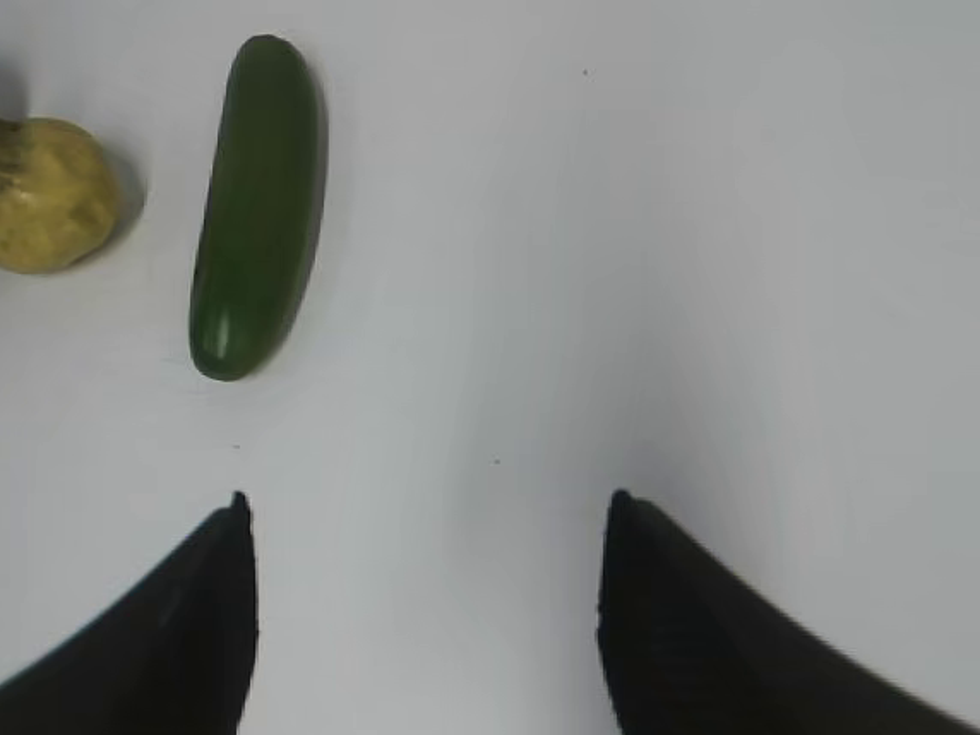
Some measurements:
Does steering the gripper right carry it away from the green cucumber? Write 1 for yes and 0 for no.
1
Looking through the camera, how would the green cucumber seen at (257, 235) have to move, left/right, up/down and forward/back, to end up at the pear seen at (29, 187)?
95 mm to the left, then 18 mm up, then 10 mm back
